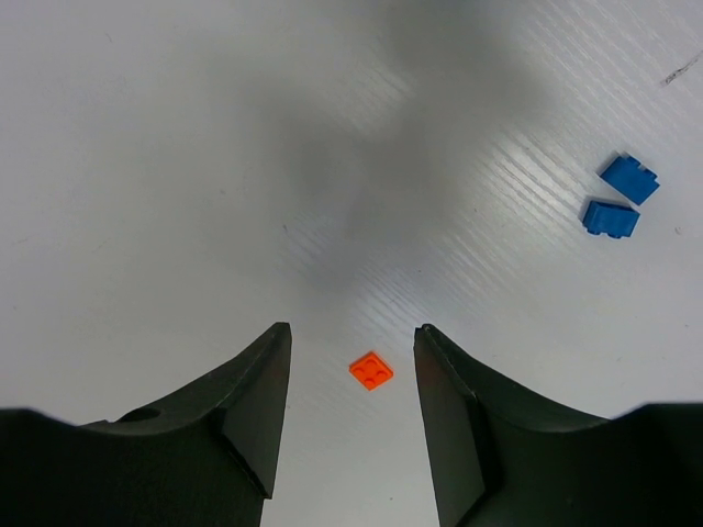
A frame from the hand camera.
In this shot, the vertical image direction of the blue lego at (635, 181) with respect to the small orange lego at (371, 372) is up.
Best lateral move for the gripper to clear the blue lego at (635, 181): left.
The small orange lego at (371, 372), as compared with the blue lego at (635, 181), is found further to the left in the image.
